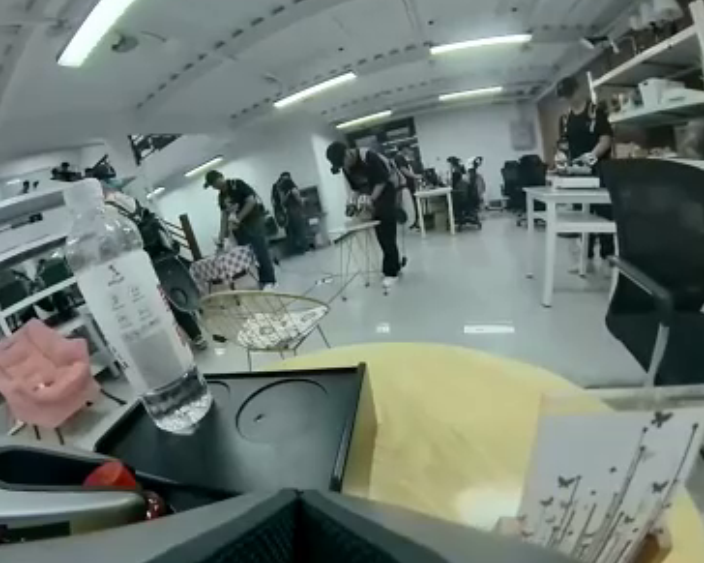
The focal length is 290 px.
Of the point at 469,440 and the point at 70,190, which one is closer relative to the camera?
the point at 70,190

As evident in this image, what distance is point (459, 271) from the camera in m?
3.107

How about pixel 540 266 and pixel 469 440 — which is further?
pixel 540 266

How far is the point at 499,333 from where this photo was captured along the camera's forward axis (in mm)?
1818

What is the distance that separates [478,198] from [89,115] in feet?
19.880

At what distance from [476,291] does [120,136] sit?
452.0 cm

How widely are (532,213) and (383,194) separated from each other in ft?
4.289

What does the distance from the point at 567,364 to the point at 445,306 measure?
1062 millimetres

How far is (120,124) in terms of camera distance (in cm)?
305.5

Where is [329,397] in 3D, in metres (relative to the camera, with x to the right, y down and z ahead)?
(-0.016, 0.094, 0.226)

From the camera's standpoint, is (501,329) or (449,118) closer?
(501,329)

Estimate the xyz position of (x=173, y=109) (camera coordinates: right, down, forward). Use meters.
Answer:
(-2.448, -2.661, 3.651)

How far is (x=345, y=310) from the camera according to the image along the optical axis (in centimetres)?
264.5

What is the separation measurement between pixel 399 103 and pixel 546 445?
6.554m

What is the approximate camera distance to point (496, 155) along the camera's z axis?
5.681m

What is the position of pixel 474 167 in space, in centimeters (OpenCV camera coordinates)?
(215.1, -202.6, 510.5)

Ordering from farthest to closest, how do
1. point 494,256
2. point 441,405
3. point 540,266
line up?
point 494,256 → point 540,266 → point 441,405

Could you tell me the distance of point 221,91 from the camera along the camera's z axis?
3.784 metres

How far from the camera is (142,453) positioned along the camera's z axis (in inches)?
7.08

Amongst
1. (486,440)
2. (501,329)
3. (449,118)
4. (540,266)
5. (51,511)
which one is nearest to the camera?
(51,511)

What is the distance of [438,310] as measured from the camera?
231.4 centimetres

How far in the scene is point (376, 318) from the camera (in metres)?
2.374

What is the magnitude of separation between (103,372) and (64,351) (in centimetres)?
105.9
